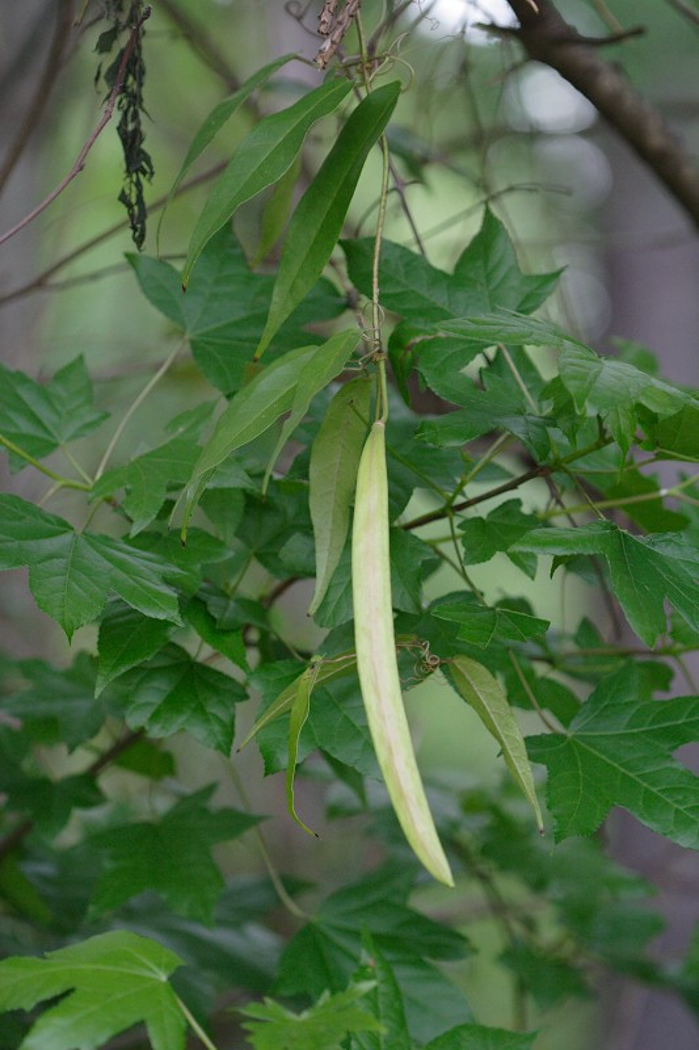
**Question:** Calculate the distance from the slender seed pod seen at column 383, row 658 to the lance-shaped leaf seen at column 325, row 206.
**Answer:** Approximately 19.9 cm.

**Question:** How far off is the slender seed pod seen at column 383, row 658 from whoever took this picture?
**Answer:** Approximately 49.9 cm.

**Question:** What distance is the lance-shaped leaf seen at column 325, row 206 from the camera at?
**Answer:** Approximately 60.8 cm.

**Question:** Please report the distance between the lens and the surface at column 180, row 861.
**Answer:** Approximately 78.4 cm.

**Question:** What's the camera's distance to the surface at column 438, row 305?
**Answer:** Approximately 73.1 cm.

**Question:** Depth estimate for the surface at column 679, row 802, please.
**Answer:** Approximately 62.8 cm.

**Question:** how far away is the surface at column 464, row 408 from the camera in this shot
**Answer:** Approximately 65.6 cm.

